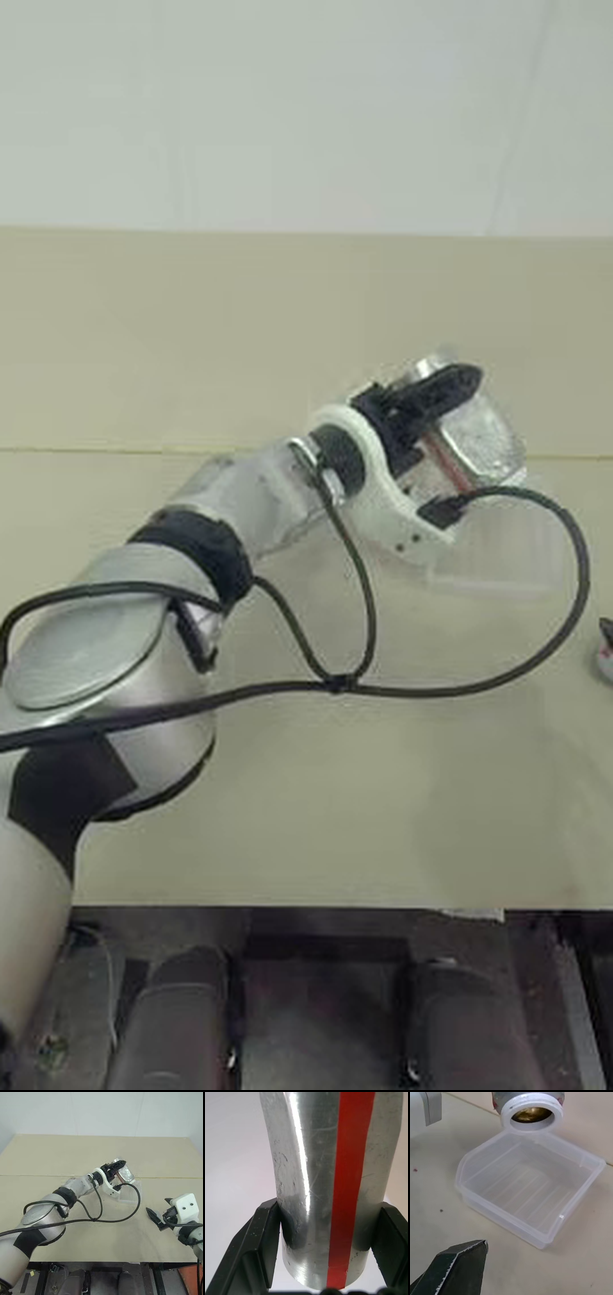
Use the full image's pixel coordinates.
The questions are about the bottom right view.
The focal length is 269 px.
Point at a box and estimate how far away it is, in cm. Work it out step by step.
Pixel: (529, 1187)
Opposite edges: (476, 1147), (575, 1207)
Apparent span = √((575 - 476)² + (1207 - 1147)²) = 116 px
True span ≈ 11.6 cm
Depth = focal length × true span / apparent span = 269 × 11.6 / 116 = 26.9 cm
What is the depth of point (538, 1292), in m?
0.197
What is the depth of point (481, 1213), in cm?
23.3
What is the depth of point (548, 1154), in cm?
31.4
